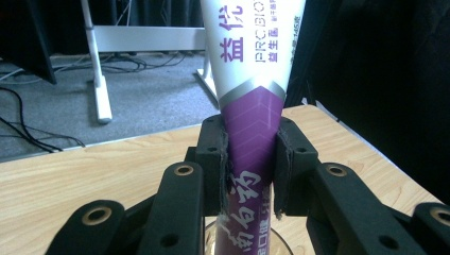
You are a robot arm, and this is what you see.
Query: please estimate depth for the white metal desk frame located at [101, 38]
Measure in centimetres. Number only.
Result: 129.7
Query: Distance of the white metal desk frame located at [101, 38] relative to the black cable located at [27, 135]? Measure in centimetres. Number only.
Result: 63.0
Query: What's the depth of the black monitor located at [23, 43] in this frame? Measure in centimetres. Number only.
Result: 118.6
